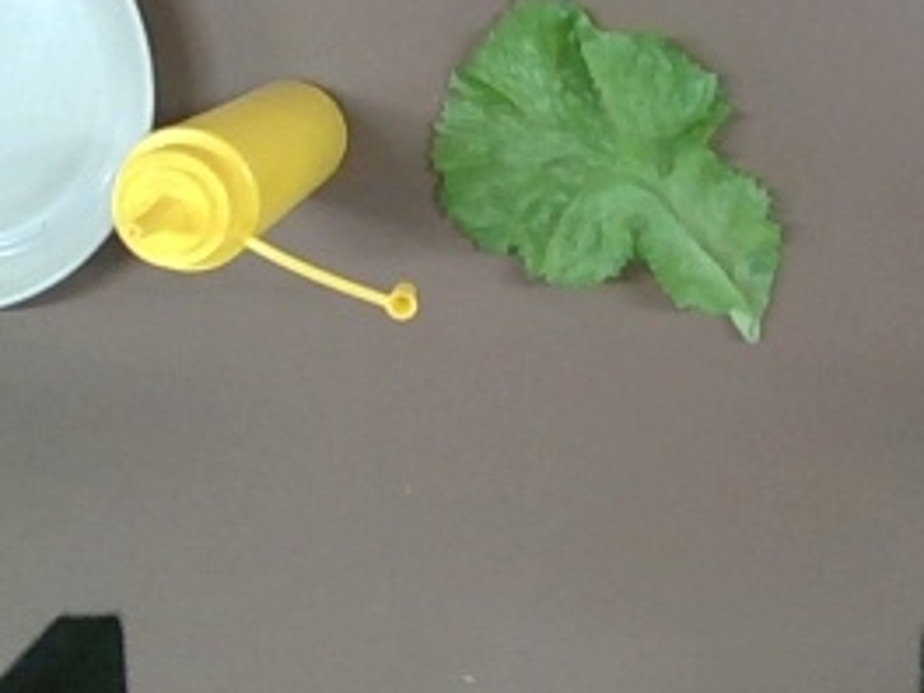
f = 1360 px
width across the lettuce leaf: 14.0 centimetres
